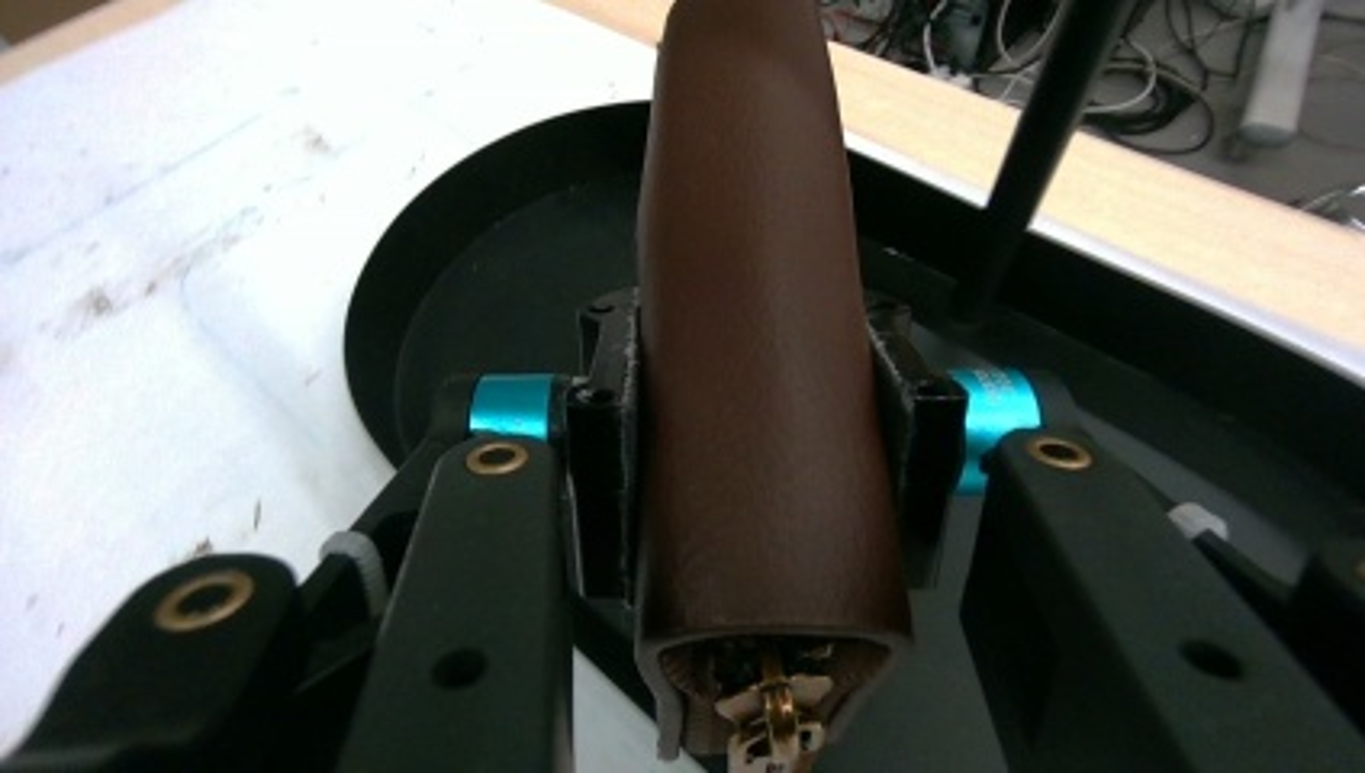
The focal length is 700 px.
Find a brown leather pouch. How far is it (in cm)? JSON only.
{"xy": [774, 603], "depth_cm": 7.8}
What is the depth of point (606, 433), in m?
0.084
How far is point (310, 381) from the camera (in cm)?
21.7
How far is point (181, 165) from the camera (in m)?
0.288
